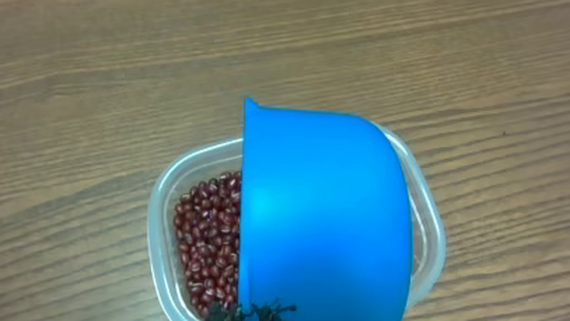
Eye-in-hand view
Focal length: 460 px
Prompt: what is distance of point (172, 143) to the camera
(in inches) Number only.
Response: 13.5

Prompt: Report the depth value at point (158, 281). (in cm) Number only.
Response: 23.2

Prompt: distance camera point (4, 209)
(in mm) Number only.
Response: 310

